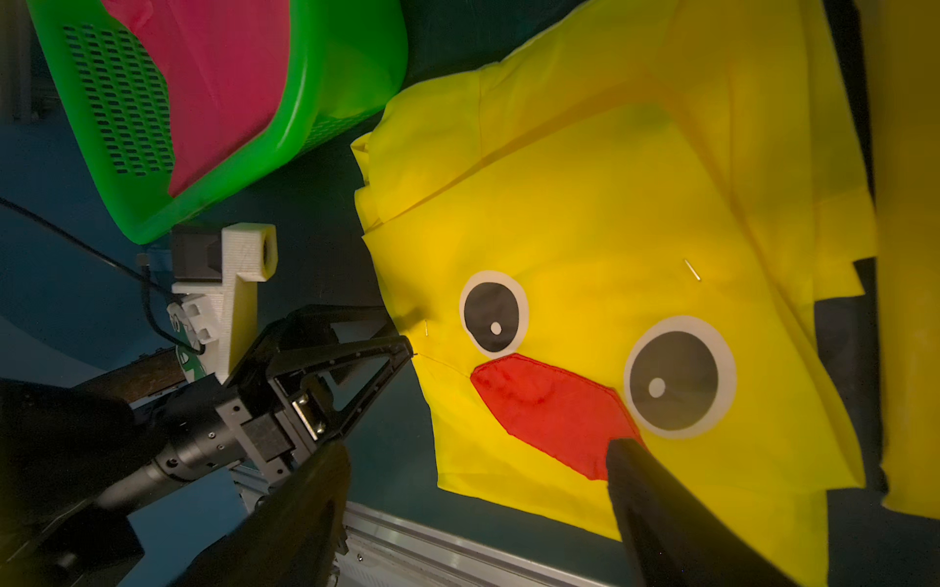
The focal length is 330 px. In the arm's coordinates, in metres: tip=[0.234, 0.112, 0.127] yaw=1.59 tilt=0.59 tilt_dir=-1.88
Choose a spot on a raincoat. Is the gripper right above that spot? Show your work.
Raincoat: pixel (585, 228)
Going straight down, the gripper lands at: (575, 331)
Error right in the picture: about 0.001 m
Error up in the picture: about 0.054 m
Picture right, in the arm's axes = (cos(yaw), sin(yaw)) = (cos(1.59), sin(1.59)) = (-0.019, 1.000)
Picture up, in the arm's axes = (-sin(yaw), cos(yaw)) = (-1.000, -0.019)
Move = error right * picture right + error up * picture up = 0.001 * (-0.019, 1.000) + 0.054 * (-1.000, -0.019) = (-0.054, 0.000) m
Goal = tip + move = (0.234, 0.112) + (-0.054, 0.000) = (0.180, 0.112) m
Length of the move = sqrt((-0.054)^2 + 0.000^2) = 0.054 m
Lined up (within 0.02 m)? 0.054 >= 0.02, so no
